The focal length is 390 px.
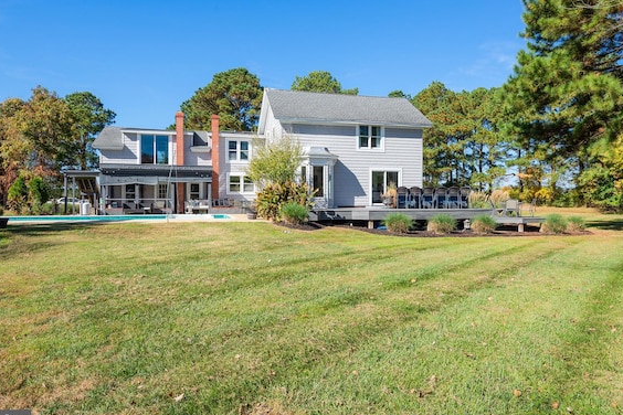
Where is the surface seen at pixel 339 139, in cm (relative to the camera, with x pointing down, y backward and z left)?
(-377, -2125, -156)

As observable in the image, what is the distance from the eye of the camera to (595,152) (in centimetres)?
1199

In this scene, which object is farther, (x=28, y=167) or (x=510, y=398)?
(x=28, y=167)

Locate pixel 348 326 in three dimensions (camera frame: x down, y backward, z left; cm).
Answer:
(128, -419, -40)

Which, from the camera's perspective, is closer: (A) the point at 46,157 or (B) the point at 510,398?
(B) the point at 510,398

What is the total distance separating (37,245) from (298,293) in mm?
7428

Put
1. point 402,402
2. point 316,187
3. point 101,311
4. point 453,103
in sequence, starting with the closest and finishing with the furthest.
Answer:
point 402,402, point 101,311, point 316,187, point 453,103

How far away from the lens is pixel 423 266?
7.29m

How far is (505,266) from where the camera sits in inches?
297

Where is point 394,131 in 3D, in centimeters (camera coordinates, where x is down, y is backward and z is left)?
(-438, -2217, -481)

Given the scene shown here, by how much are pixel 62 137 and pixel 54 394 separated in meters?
31.3

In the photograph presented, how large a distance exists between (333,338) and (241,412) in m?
1.42

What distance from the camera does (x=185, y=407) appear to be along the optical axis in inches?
105

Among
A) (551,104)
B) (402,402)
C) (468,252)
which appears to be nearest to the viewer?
(402,402)

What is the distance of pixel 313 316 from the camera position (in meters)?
4.48

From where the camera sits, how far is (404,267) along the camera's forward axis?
23.6ft

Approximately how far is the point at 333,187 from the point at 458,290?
1547 centimetres

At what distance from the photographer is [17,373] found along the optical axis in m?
3.06

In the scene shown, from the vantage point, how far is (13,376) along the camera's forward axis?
301 cm

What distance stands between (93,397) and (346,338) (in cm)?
220

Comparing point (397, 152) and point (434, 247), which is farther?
point (397, 152)

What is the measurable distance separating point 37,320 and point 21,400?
5.77ft

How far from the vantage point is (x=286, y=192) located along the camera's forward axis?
15.8 metres
